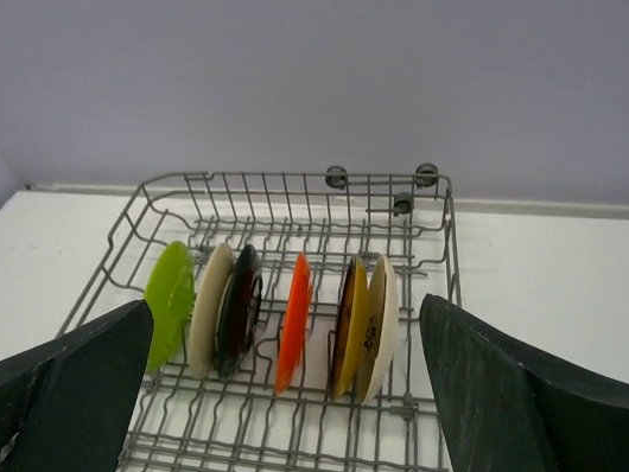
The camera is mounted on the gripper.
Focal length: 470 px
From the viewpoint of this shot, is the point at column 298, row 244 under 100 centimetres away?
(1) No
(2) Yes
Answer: 2
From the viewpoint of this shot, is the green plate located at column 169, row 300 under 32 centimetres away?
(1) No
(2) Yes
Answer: 1
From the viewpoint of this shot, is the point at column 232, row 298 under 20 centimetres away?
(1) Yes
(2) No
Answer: 2
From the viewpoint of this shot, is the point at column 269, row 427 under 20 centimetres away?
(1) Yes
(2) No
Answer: 2
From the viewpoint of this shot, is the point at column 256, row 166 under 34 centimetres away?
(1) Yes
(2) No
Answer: 2
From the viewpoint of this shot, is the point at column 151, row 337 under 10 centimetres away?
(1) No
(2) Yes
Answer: 1
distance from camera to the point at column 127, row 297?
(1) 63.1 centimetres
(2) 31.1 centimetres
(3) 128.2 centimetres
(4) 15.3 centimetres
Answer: 1
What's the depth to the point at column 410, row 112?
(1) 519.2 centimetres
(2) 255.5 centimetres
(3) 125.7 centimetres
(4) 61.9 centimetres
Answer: 4
